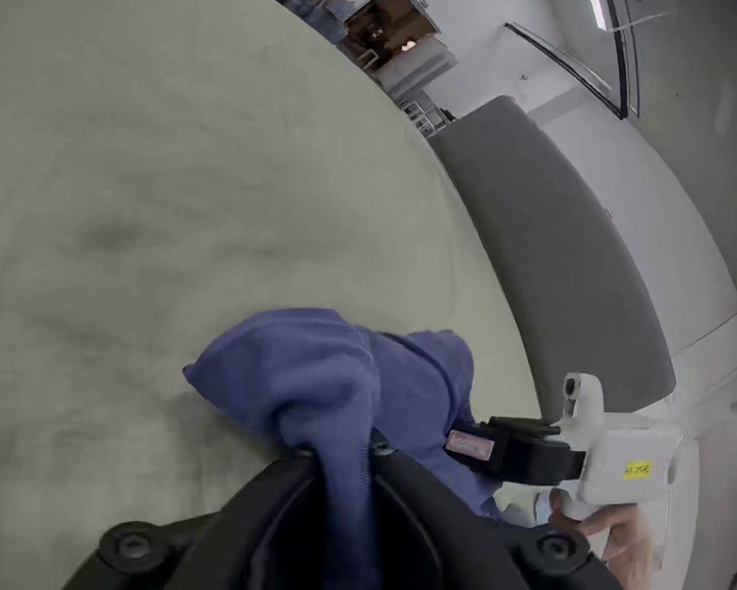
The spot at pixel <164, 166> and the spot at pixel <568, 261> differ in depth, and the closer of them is the spot at pixel <164, 166>.
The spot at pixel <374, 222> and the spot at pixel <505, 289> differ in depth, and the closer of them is the spot at pixel <374, 222>.
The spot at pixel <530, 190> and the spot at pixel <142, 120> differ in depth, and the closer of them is the spot at pixel <142, 120>.
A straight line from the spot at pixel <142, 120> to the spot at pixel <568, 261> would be 111.2 centimeters long.
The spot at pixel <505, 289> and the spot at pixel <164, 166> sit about 105.8 centimeters from each other.
